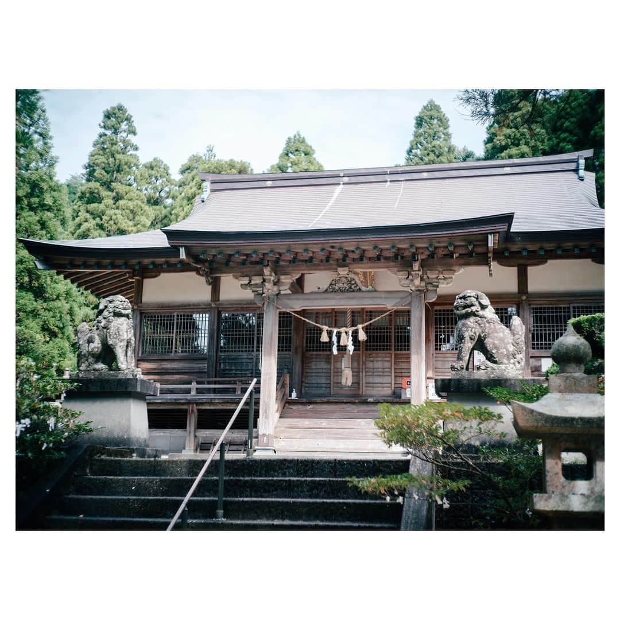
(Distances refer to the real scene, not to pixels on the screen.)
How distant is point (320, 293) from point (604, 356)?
13.5 feet

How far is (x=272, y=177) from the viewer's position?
12.4 metres

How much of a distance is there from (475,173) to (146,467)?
7811mm

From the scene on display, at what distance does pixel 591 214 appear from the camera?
376 inches

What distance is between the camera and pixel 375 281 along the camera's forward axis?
10.4 m

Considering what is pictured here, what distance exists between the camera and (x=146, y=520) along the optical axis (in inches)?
224

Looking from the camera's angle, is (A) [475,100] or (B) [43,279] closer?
(A) [475,100]

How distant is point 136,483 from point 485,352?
140 inches

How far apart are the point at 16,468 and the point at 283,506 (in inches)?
94.7

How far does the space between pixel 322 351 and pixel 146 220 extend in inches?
427

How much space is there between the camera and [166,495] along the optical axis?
242 inches

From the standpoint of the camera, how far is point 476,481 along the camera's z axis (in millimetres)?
5473

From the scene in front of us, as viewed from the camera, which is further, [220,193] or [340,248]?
[220,193]

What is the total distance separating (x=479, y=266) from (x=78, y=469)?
5872mm

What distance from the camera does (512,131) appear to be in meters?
17.5

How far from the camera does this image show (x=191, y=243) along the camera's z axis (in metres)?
8.70

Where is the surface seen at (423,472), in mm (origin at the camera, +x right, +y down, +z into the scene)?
(999, 1427, 5977)

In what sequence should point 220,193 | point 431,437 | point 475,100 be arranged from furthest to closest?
point 220,193, point 475,100, point 431,437

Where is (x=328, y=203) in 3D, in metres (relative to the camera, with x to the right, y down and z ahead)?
(0.30, -1.76, 11.29)

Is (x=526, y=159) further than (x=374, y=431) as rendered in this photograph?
Yes

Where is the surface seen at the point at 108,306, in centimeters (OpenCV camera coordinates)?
(-222, -3, 750)

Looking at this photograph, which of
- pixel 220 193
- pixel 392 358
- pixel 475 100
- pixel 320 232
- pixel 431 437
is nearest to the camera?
pixel 431 437

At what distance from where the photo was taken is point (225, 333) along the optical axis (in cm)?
1084
